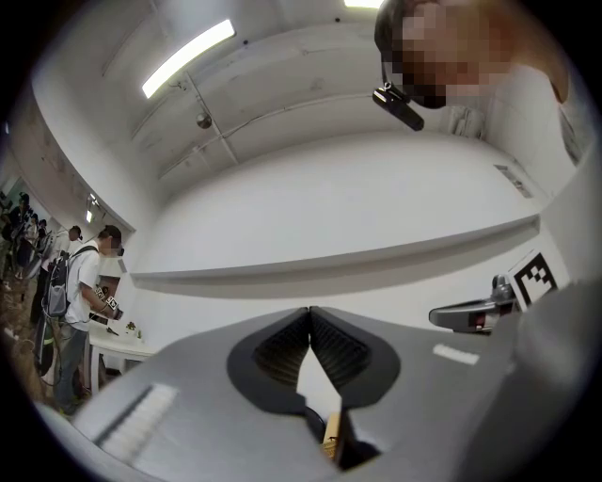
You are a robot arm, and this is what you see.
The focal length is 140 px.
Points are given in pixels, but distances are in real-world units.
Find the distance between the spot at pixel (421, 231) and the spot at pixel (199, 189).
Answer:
Around 2442 mm
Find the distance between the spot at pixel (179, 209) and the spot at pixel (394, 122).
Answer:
Around 3060 mm
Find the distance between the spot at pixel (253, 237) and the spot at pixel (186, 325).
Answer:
Around 866 mm
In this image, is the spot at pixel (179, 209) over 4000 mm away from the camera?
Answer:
Nope
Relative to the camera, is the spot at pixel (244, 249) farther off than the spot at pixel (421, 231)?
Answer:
Yep
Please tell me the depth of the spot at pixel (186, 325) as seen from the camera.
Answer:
Around 784 mm
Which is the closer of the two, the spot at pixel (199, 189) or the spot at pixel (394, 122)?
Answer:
The spot at pixel (394, 122)
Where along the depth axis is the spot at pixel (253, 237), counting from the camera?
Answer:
Around 864 mm
